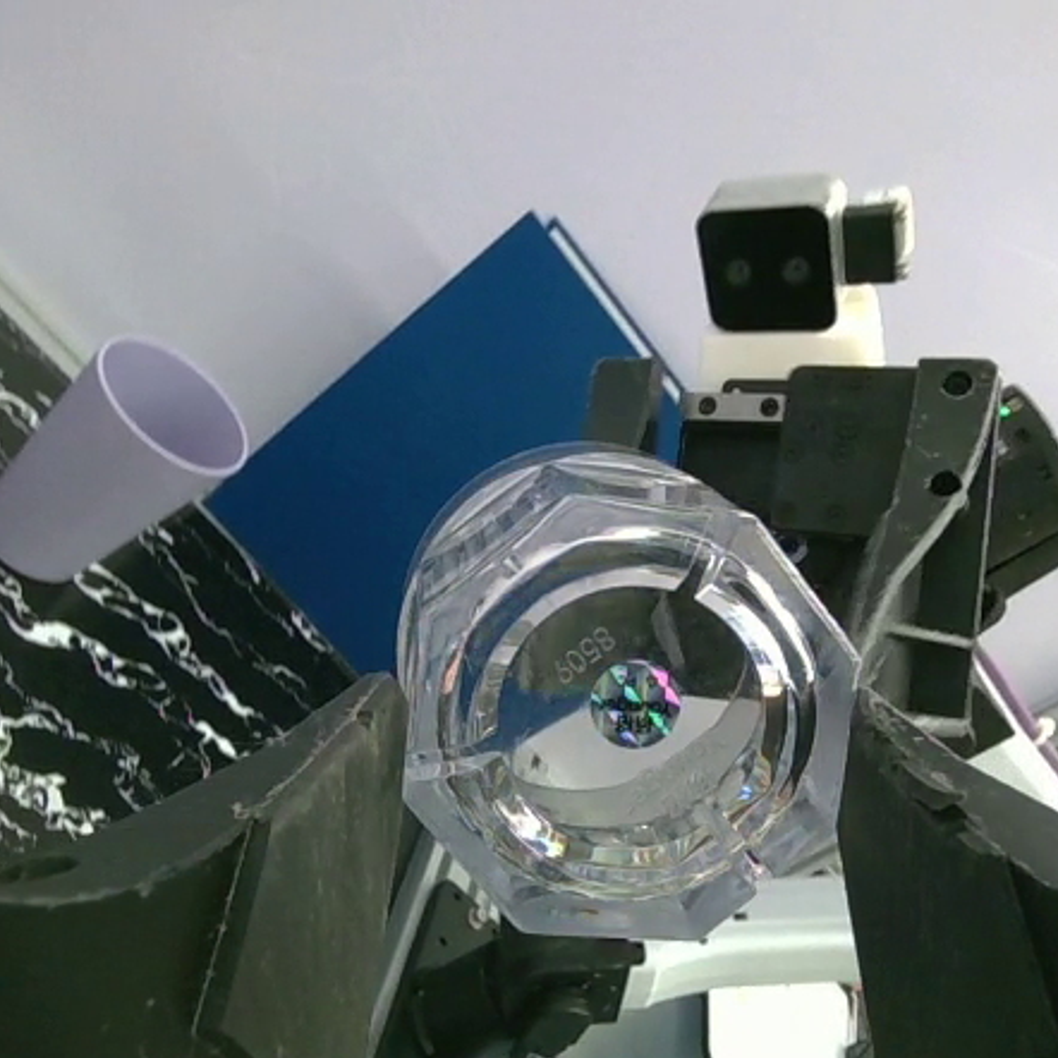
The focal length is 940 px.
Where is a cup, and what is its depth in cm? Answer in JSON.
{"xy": [140, 441], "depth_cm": 44.7}
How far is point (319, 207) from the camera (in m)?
0.658
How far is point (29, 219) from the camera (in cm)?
66.6
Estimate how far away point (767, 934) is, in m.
0.516
